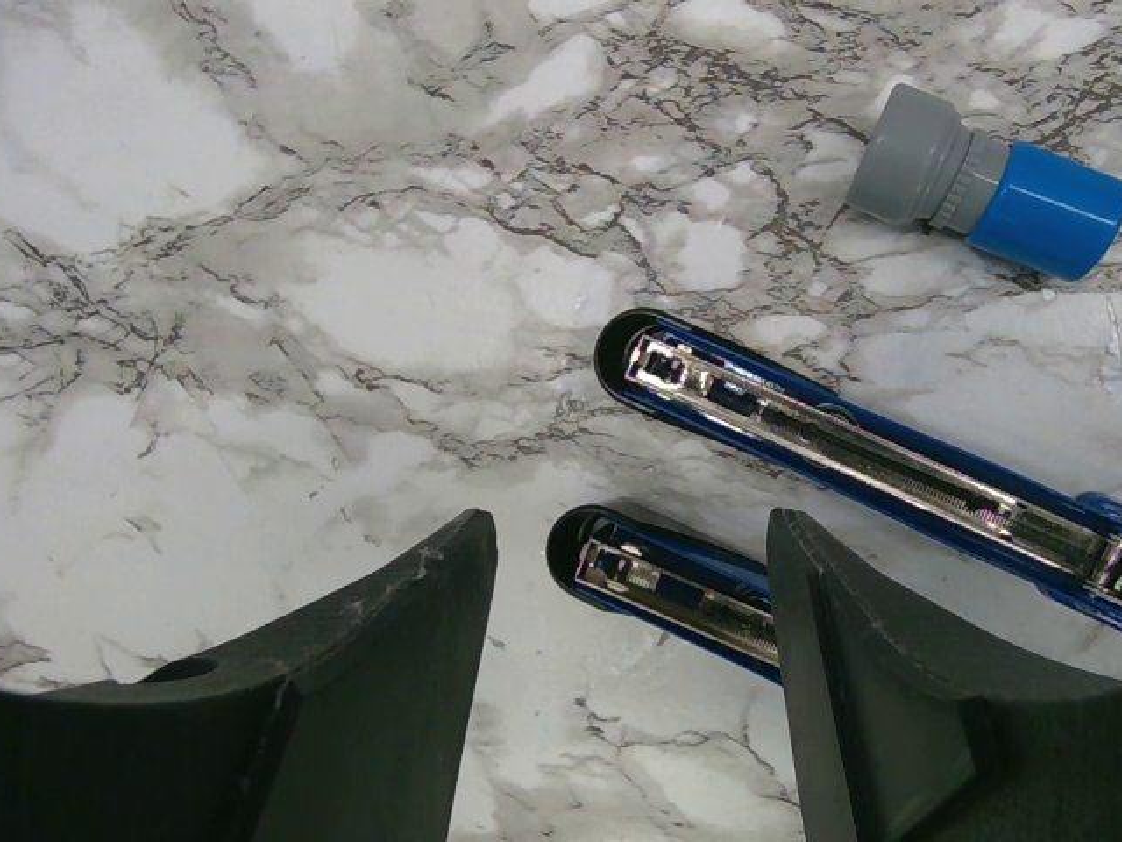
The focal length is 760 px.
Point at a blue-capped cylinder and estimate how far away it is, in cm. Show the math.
Pixel: (1033, 206)
Edge pixels: (869, 142), (1112, 239)
Span in pixels = sqrt((1112 - 869)^2 + (239 - 142)^2) = 262 px
Physical span: about 6.4 cm
Distance = focal length * physical span / span in pixels = 760 * 6.4 / 262 = 18.6 cm
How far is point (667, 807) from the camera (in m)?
0.240
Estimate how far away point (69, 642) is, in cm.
27.7
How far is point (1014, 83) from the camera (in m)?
0.208
